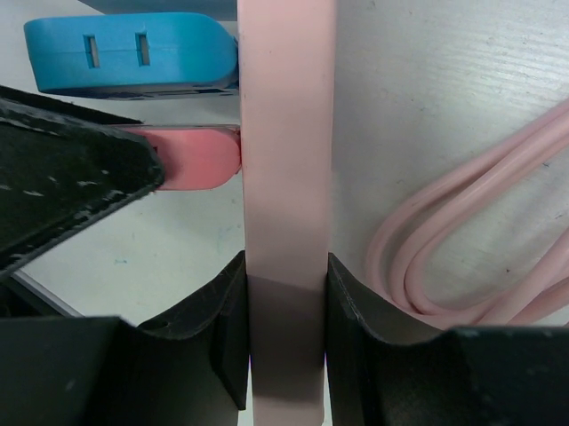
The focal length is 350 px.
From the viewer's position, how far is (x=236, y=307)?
0.326 ft

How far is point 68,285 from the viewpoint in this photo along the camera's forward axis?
1.052ft

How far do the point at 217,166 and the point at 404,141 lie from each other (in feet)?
0.326

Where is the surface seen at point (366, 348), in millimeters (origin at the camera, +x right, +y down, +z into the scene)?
(14, 25, 67)

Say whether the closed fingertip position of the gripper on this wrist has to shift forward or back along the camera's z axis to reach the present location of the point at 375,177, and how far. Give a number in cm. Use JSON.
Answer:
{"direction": "forward", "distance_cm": 2.2}

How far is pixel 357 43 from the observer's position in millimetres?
160

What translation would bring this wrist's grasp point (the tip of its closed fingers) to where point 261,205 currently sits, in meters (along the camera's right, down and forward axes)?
(-0.008, -0.022, -0.040)

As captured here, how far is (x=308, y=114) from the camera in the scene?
0.102m

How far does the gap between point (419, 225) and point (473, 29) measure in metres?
0.086

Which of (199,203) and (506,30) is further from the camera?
(199,203)

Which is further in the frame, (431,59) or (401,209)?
(401,209)

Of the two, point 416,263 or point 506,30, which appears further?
point 416,263

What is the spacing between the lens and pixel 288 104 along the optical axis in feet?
0.333

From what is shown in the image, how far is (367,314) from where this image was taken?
0.082 m

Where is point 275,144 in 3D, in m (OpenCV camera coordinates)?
(-0.005, -0.022, 0.104)

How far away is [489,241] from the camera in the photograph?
15.6 cm

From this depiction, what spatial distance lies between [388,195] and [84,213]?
0.132 m

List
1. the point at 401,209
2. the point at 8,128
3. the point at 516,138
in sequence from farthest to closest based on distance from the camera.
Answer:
the point at 401,209 → the point at 516,138 → the point at 8,128

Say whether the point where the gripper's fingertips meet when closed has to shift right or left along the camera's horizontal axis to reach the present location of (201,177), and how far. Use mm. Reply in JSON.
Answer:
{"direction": "left", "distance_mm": 23}

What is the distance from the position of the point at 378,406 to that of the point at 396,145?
0.412 feet

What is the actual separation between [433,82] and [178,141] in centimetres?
11.5

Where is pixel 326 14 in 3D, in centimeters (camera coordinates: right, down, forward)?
(1.0, -5.7, 9.6)

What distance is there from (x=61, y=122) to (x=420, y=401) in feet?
0.274

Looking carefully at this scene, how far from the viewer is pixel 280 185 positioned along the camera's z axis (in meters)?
0.108

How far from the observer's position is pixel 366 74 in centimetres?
16.1

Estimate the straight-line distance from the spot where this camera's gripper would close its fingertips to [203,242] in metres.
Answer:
0.101

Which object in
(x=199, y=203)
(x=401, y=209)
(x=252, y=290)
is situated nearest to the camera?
(x=252, y=290)
